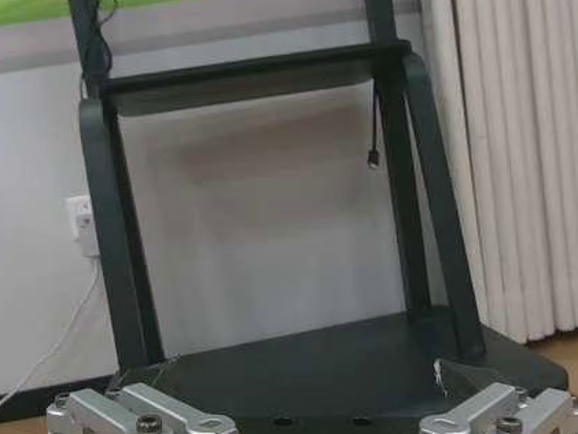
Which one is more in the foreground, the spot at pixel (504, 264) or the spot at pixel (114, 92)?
The spot at pixel (114, 92) is nearer the lens.

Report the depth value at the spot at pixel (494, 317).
It's roughly 101.2cm from the lens.

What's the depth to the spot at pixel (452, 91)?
I'd estimate 98.8cm.

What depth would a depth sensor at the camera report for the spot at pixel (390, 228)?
Around 113.5cm.

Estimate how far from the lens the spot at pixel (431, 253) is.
The camera is 106.3cm from the spot at pixel (431, 253).

